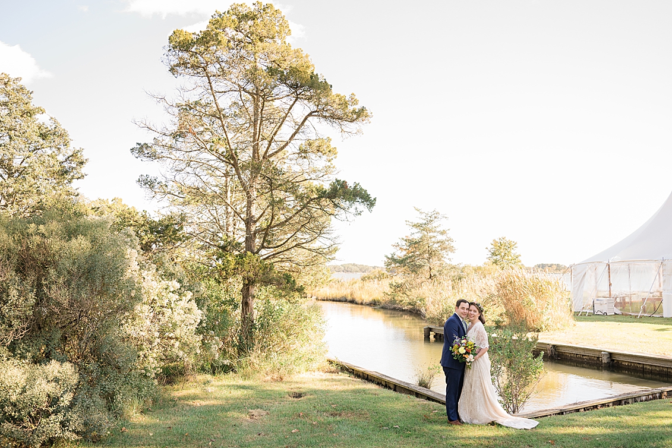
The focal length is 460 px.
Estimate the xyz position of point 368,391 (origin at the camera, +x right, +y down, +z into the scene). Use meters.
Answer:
(0.70, 3.48, 9.85)

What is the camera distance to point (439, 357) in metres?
16.9

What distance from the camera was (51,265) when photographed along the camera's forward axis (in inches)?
257

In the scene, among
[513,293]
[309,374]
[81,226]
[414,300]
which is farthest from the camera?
[414,300]

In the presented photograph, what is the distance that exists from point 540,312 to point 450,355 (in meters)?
12.3

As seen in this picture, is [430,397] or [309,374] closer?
[430,397]

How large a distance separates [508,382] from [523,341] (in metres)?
0.78

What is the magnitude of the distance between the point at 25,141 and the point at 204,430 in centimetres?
2473

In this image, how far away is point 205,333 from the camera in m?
11.3

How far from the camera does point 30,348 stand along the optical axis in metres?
6.22

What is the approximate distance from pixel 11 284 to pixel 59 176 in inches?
963

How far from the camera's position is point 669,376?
11.9 meters

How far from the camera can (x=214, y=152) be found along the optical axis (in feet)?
41.2

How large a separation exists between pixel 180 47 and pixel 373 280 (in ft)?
117

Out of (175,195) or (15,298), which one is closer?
(15,298)

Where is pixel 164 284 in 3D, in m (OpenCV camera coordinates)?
(-3.40, 1.20, 9.52)

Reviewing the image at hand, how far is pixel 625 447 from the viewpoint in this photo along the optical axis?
570 cm

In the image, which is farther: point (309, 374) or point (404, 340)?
point (404, 340)

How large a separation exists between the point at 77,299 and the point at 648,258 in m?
25.1

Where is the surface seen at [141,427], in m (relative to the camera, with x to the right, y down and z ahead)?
(-2.86, 2.99, 7.16)

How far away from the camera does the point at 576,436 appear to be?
6.31 meters

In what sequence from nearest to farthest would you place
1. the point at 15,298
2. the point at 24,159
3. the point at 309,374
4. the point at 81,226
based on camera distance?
the point at 15,298
the point at 81,226
the point at 309,374
the point at 24,159

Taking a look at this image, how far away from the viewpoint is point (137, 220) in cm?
1299
